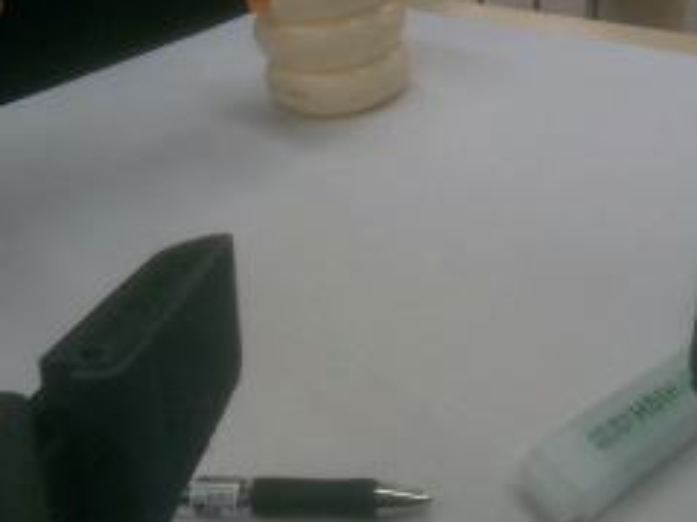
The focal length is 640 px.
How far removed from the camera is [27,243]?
354 mm

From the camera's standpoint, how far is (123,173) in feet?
1.32

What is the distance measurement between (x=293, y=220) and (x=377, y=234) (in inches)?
1.94

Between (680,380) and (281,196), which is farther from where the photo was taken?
(281,196)

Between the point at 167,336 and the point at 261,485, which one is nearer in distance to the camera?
the point at 167,336

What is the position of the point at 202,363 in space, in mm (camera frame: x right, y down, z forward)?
(-18, 13, 84)

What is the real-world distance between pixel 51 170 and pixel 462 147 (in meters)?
0.26

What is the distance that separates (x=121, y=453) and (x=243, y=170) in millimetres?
327

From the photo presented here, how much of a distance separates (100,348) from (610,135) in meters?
0.35

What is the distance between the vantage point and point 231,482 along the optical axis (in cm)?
21.0

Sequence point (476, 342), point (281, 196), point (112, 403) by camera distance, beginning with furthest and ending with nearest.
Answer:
point (281, 196)
point (476, 342)
point (112, 403)

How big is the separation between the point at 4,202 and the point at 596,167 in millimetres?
344

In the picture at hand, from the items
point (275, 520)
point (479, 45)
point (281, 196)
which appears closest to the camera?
point (275, 520)

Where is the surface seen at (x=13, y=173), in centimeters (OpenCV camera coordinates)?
(-21.4, -5.7, 42.5)

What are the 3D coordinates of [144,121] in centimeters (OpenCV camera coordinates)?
(-14.5, -10.1, 46.5)

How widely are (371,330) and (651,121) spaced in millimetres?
228

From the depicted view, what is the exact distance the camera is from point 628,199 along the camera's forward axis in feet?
0.99

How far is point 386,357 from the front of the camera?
247 millimetres

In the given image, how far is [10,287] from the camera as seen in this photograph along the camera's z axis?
324 mm

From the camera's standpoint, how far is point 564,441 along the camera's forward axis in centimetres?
18.7

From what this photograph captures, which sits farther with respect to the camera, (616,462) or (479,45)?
(479,45)

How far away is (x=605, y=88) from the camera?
0.40 meters

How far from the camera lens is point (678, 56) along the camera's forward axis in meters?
0.43
